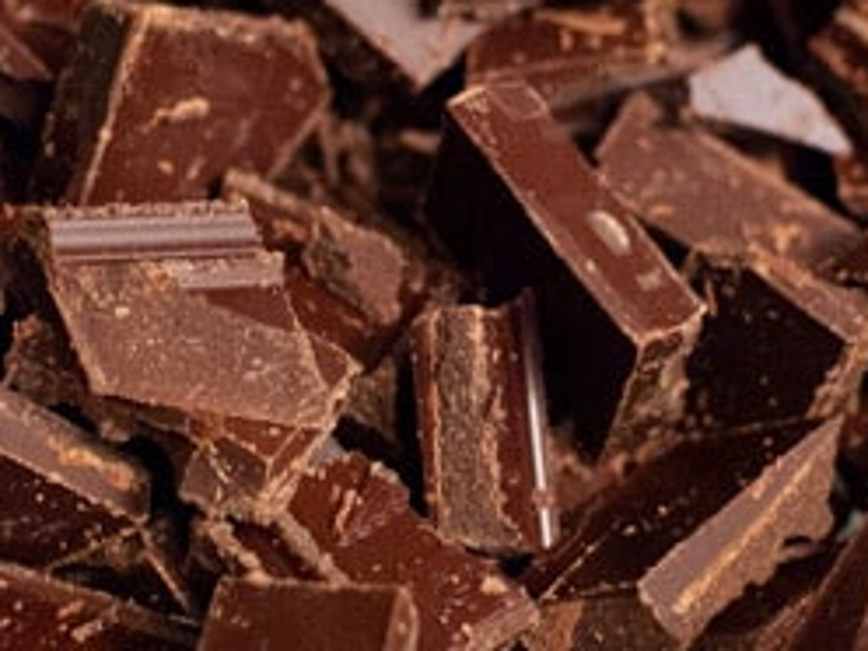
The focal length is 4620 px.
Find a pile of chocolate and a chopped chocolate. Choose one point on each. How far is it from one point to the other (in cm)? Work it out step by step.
Pile of chocolate: at (404, 89), depth: about 33.1 cm
Chopped chocolate: at (565, 260), depth: about 30.9 cm
Gap across the image: about 1.7 cm
Depth gap = 33.1 - 30.9 = 2.2 cm
Straight-line distance = sqrt(gap across the image^2 + depth gap^2) = sqrt(1.7^2 + 2.2^2) = 2.8 cm
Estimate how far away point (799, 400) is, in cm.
31.1
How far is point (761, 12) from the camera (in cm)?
34.9
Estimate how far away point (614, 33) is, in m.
0.333
